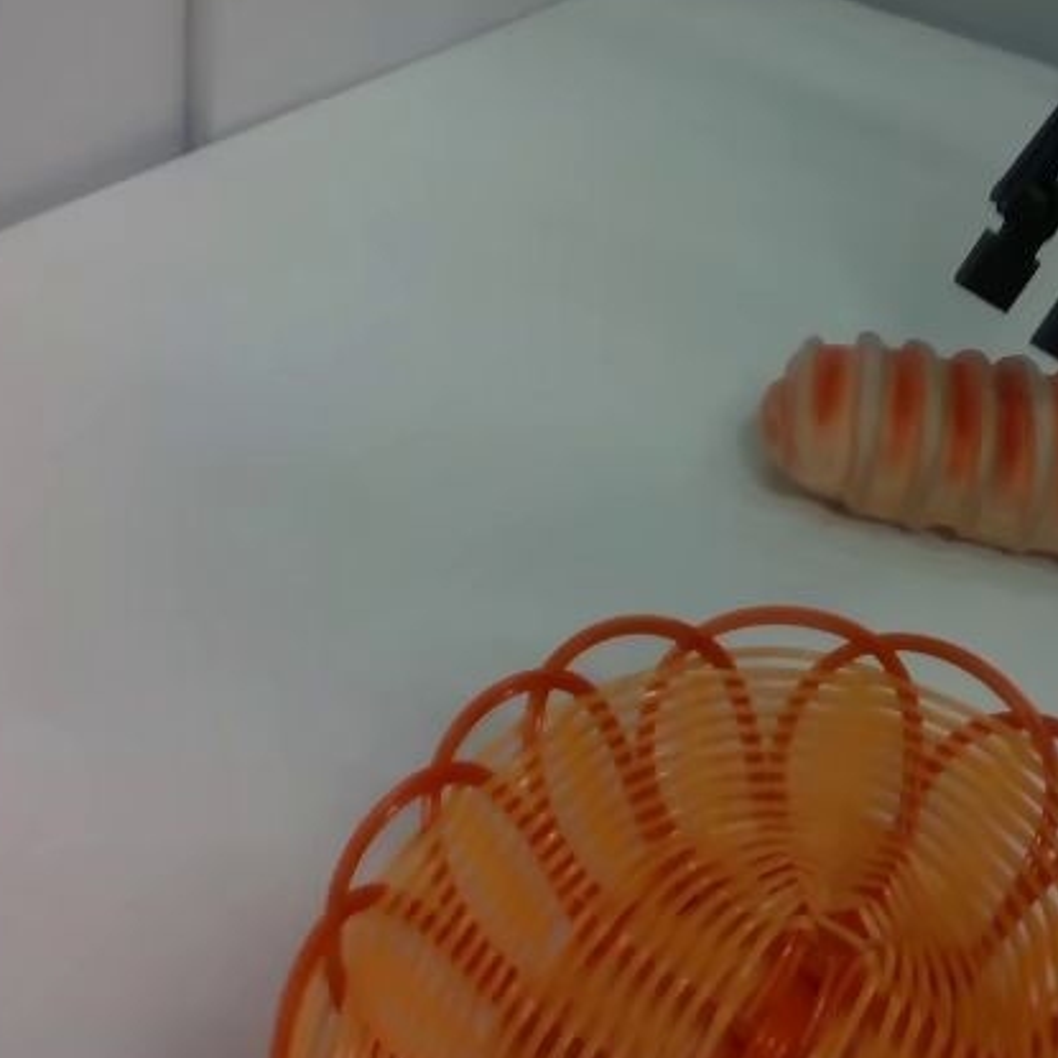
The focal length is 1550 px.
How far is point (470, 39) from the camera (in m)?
0.644
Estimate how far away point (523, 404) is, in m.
0.428
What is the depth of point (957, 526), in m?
0.404
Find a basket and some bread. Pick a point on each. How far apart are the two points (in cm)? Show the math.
Basket: pixel (758, 878), depth ~ 28.6 cm
Bread: pixel (1026, 455), depth ~ 39.0 cm
Difference in the image plane ~ 10.9 cm
Depth difference = 39.0 - 28.6 = 10.4 cm
Straight-line distance = sqrt(difference in the image plane**2 + depth difference**2) = sqrt(10.9**2 + 10.4**2) = 15.1 cm
